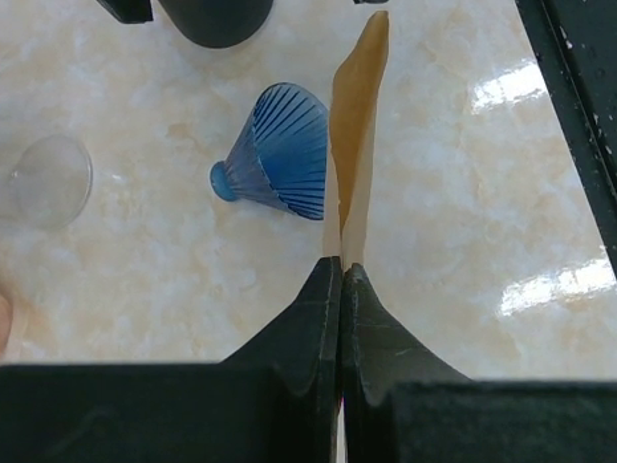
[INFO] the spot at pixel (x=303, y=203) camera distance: 36 cm
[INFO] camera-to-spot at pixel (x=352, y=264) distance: 14 cm
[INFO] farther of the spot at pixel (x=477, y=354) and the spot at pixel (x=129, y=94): The spot at pixel (x=129, y=94)
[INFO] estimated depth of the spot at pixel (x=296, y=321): 10 cm
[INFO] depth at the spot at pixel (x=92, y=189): 45 cm
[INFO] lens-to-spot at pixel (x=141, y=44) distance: 45 cm
